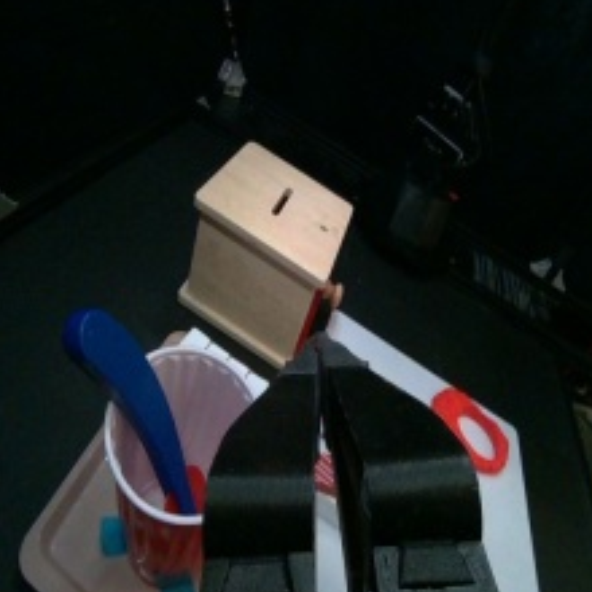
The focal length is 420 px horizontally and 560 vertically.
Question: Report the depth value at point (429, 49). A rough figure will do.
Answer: 85 centimetres

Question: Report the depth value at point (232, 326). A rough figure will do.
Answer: 49 centimetres

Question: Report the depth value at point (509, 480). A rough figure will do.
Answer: 52 centimetres

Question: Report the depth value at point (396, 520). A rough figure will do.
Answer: 7 centimetres

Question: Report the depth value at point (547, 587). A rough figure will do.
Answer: 45 centimetres

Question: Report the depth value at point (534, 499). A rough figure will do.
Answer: 52 centimetres

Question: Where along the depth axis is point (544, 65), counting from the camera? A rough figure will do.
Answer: 81 centimetres

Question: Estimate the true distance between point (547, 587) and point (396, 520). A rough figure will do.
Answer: 50 centimetres

